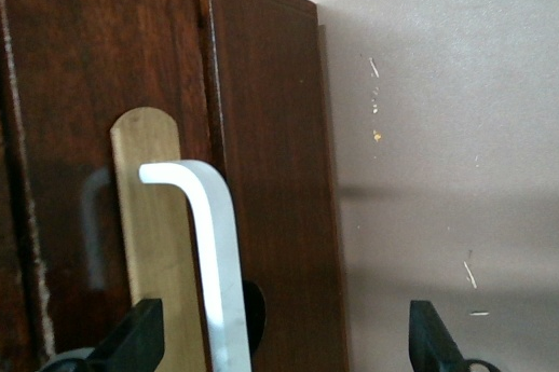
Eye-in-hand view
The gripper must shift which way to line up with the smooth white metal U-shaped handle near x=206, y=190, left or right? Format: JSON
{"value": "left"}

